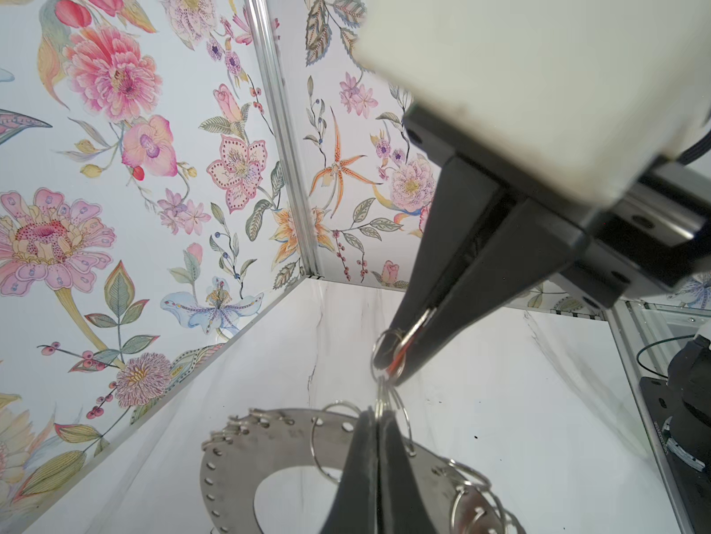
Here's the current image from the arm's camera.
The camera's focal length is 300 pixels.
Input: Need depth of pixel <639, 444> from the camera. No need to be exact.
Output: 358 millimeters
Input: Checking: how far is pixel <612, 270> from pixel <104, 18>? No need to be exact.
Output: 688 millimeters
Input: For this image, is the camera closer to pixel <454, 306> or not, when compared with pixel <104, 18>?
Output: yes
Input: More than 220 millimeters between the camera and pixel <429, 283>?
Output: no
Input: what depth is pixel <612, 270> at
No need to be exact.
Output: 98 millimeters
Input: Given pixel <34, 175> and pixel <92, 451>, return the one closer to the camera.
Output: pixel <34, 175>
